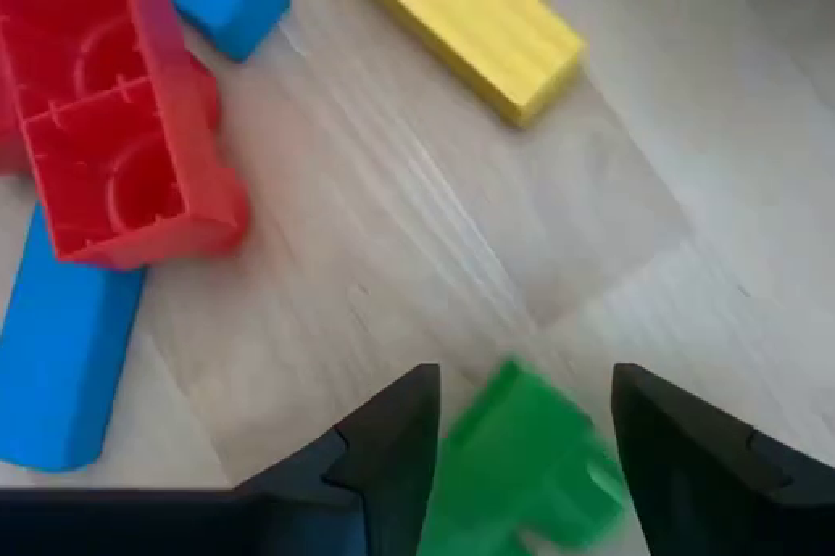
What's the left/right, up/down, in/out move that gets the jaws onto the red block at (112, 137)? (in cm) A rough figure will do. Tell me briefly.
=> Move 9 centimeters left, 5 centimeters up and 2 centimeters forward.
